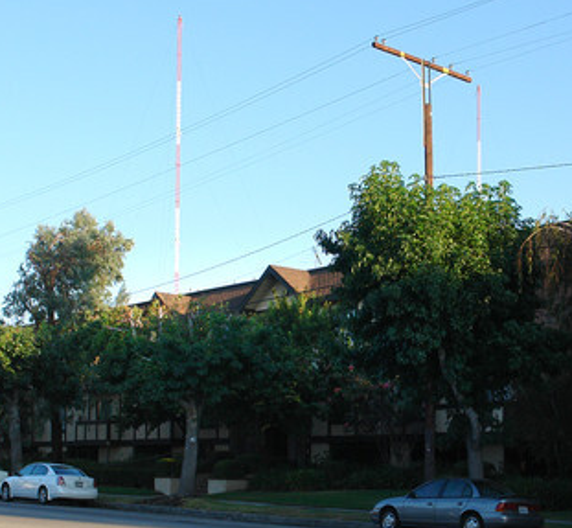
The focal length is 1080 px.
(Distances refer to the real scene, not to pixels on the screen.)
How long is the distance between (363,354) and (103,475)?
997 inches

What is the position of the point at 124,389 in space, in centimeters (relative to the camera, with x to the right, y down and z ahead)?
(-600, 464, 3968)

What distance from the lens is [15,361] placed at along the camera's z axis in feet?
161

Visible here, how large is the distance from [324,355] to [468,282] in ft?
40.7

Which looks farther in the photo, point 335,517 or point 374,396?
point 374,396

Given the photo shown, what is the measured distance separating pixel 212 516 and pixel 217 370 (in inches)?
235

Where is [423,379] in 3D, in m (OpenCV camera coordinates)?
(3.52, 2.96, 27.35)

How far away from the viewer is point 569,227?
27.1 m

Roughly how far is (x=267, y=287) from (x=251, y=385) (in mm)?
12735

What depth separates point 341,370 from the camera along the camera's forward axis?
119 feet

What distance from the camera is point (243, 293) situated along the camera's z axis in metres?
54.4

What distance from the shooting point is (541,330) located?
27144 millimetres

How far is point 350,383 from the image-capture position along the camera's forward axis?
38213 mm

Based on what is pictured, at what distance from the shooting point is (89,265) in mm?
63083

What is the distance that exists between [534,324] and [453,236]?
303 cm

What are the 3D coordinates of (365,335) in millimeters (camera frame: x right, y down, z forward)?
(2026, 1846, 27547)

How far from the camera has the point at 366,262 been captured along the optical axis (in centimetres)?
2634

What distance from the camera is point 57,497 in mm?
36475

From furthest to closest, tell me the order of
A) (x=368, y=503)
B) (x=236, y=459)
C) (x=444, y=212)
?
(x=236, y=459) → (x=368, y=503) → (x=444, y=212)

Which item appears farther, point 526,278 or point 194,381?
point 194,381

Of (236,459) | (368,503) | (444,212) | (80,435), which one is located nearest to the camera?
(444,212)

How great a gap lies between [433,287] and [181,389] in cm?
1390
